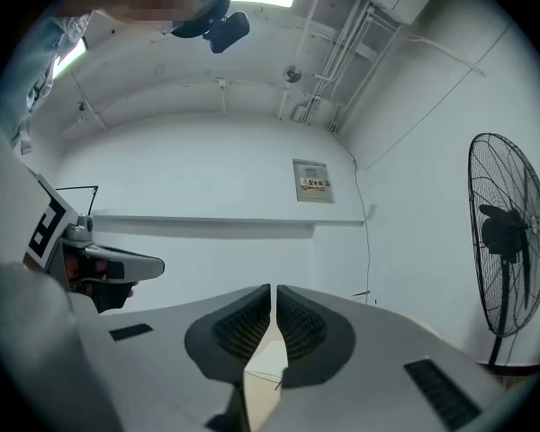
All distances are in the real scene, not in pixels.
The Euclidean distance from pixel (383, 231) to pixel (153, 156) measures 2.82 m.
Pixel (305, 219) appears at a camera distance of 1.32 m.
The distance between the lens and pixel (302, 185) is 1.51 m.
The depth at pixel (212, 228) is 1.27 m.
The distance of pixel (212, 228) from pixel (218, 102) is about 1.76 m.
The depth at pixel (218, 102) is 1.53 m.
